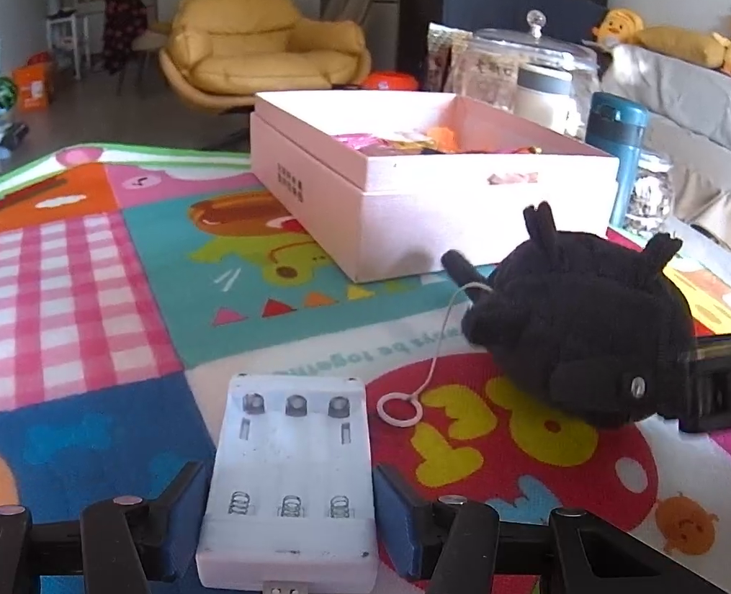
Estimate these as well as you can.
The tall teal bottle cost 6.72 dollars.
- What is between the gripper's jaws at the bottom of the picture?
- It is a white battery charger with empty slots.
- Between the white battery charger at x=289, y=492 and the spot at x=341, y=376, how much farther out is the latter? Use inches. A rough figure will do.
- Roughly 3in.
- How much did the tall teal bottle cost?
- 6.72 dollars
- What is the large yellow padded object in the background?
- It is an armchair.
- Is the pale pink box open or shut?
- Open
